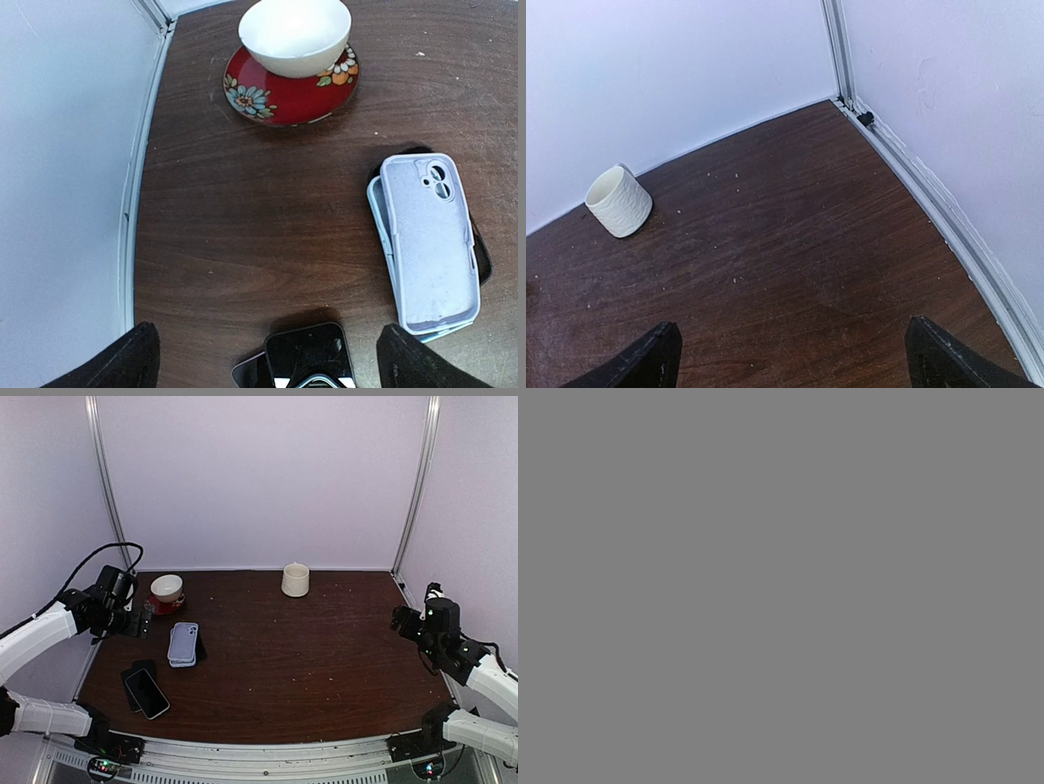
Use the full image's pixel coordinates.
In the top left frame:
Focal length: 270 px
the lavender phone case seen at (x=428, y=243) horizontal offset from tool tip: Right 0.14 metres
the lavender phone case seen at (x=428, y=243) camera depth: 0.21 metres
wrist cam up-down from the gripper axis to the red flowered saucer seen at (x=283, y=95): Up 0.08 metres
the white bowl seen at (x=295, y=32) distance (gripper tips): 0.32 metres
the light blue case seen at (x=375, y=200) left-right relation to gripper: Right
